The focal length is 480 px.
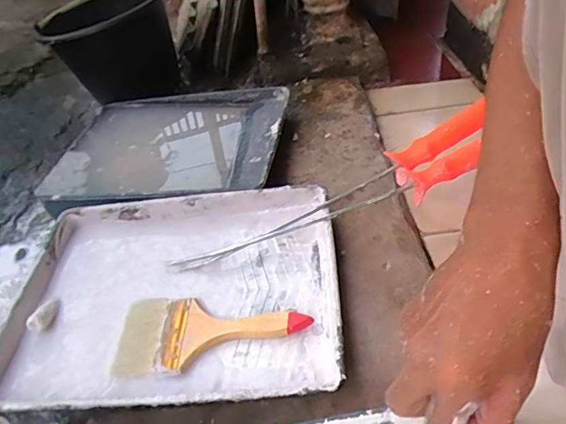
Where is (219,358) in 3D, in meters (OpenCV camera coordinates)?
(-0.063, 0.144, 0.472)

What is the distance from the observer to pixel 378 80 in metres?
0.93

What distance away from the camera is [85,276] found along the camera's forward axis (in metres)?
0.57

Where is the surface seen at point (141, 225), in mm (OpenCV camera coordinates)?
(-189, 18, 639)

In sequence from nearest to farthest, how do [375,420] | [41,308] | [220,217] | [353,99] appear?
[375,420] → [41,308] → [220,217] → [353,99]

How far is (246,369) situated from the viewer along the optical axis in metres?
0.46

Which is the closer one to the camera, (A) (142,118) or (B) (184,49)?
(A) (142,118)

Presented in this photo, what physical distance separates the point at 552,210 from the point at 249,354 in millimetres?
306

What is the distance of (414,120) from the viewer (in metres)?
0.82

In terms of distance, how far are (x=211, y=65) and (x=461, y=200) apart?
2.356 ft

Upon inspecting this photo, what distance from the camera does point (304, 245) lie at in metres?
0.57

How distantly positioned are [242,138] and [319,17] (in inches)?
13.20

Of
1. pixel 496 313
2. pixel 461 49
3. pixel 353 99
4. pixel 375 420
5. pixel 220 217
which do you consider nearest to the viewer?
pixel 496 313

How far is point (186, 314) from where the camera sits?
510 millimetres

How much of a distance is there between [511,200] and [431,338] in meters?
0.10

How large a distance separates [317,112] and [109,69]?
0.48 metres

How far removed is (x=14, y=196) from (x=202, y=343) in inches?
21.46

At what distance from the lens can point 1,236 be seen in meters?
0.77

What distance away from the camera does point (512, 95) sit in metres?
0.33

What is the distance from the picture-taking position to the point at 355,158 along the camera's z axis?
2.324ft

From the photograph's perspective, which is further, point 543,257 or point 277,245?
point 277,245

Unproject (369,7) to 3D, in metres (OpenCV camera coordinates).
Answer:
(0.207, -0.491, 1.145)

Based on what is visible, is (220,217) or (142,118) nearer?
(220,217)
